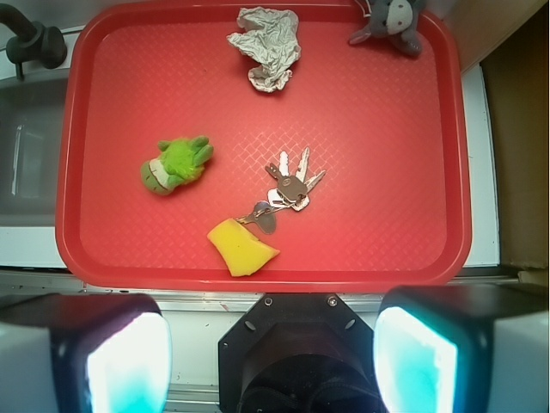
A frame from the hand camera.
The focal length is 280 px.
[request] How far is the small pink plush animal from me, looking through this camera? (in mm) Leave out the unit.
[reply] Not visible
